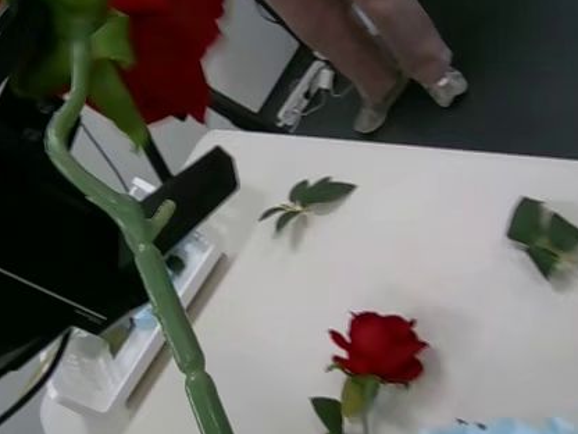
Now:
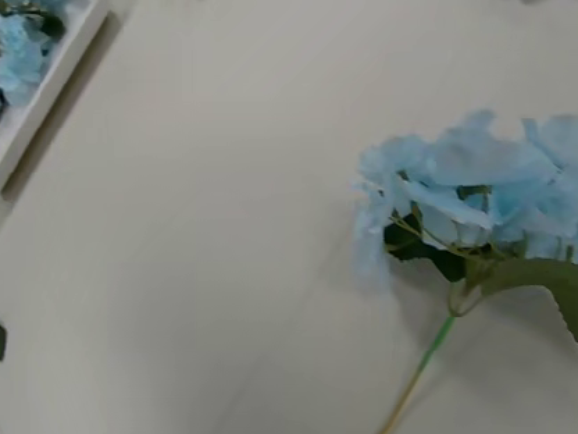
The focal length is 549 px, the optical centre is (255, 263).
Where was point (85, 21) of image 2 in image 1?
[202, 264]
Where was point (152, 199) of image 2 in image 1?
[252, 426]
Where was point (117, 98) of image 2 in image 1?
[225, 329]
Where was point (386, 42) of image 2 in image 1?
[445, 310]
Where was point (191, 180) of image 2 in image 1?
[285, 413]
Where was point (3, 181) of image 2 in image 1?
[128, 393]
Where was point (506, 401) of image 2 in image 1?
out of view
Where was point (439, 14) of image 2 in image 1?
[487, 291]
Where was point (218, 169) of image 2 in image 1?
[308, 406]
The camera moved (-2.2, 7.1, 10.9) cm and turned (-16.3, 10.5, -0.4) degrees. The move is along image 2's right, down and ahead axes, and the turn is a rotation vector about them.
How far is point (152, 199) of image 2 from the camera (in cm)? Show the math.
In image 1: (252, 426)
Lens distortion: small
Without the rotation = (252, 426) rotated by (16.3, -10.5, 0.4) degrees = (151, 266)
Shift in y = 266 - 199 = 67 px
Pixels from centre = 266 - 263 = 3 px
Depth = (focal length * move down - pixels from centre * move ahead) / shift = (549 * 7.1 - 3 * 10.9) / 67 = (3897.9 - 32.7) / 67 = 3865.2 / 67 = 57.7 cm
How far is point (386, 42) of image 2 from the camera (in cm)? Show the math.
In image 1: (445, 310)
Lens distortion: small
Without the rotation = (445, 310) rotated by (16.3, -10.5, 0.4) degrees = (340, 154)
Shift in y = 154 - 42 = 112 px
Pixels from centre = 154 - 263 = -109 px
Depth = (focal length * move down - pixels from centre * move ahead) / shift = (549 * 7.1 - (-109) * 10.9) / 112 = (3897.9 - (-1188.1)) / 112 = 5086 / 112 = 45.4 cm
